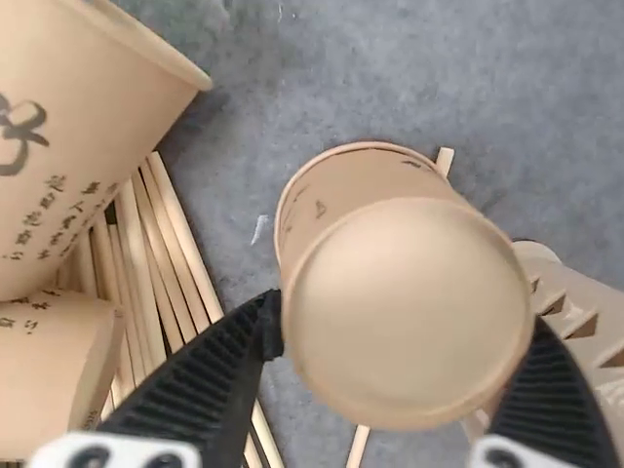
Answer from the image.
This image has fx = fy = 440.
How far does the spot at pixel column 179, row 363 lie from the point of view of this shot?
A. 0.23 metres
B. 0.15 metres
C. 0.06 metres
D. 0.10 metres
D. 0.10 metres

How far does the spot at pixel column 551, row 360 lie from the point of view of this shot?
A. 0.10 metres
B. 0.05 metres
A. 0.10 metres

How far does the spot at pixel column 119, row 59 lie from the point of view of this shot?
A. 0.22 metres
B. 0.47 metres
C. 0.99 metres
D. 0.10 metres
D. 0.10 metres

